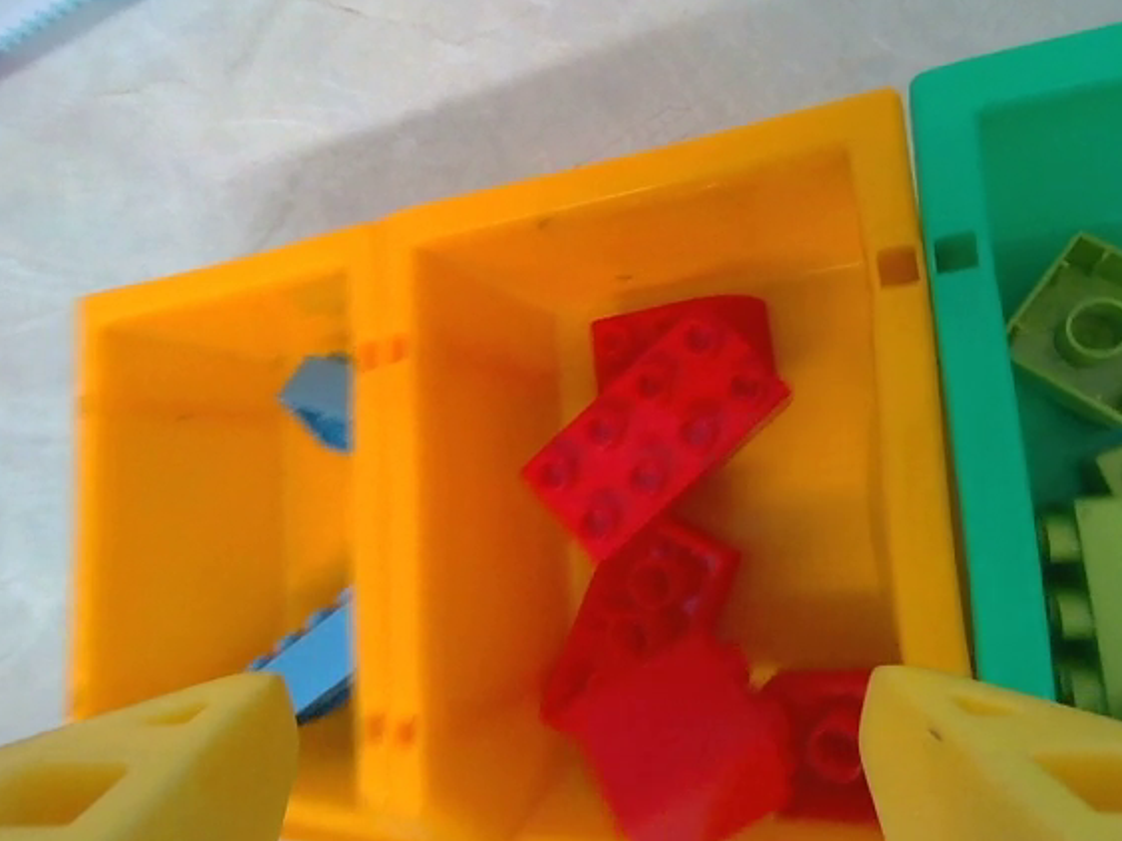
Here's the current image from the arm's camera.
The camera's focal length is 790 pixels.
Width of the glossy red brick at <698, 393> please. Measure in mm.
34 millimetres
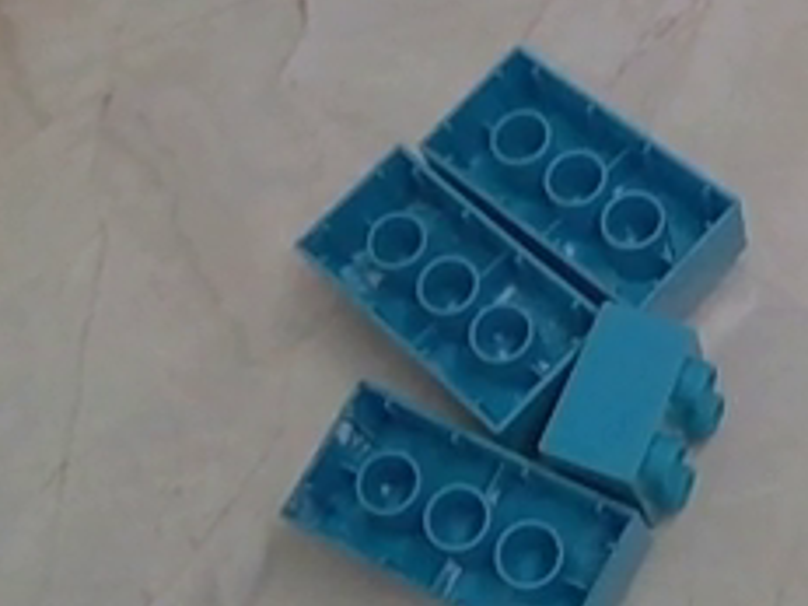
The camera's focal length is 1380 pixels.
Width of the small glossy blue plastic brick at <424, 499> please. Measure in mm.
30 millimetres
